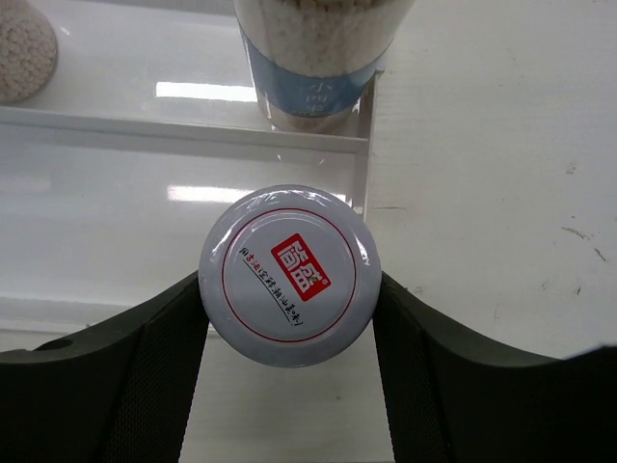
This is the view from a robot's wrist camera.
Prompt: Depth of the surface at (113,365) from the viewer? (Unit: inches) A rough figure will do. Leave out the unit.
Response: 3

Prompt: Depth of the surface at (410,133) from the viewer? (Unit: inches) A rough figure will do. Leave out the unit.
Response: 9

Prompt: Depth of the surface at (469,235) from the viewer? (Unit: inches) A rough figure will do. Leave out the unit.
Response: 9

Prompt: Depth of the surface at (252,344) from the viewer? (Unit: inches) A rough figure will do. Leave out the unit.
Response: 5

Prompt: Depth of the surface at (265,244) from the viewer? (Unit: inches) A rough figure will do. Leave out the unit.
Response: 5

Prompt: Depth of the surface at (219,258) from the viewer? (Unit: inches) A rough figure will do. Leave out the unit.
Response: 5

